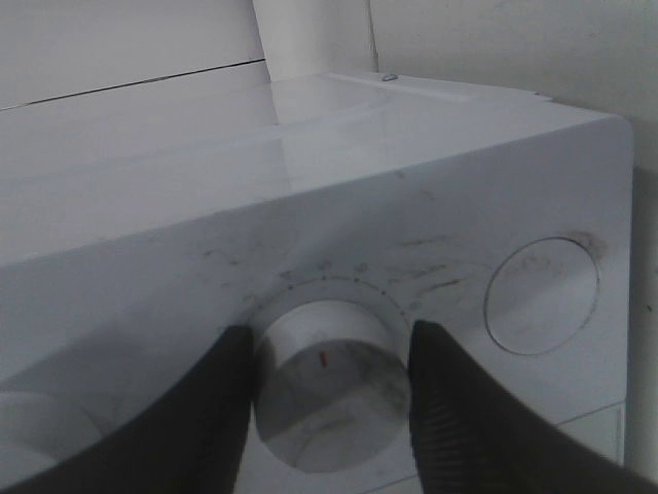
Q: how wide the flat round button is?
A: 3.6 centimetres.
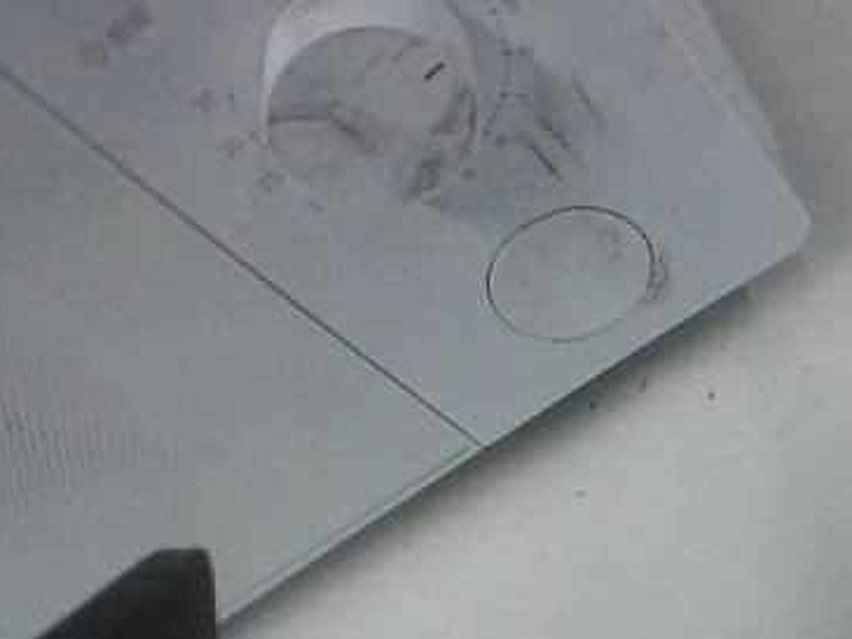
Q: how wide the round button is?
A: 3.6 centimetres.
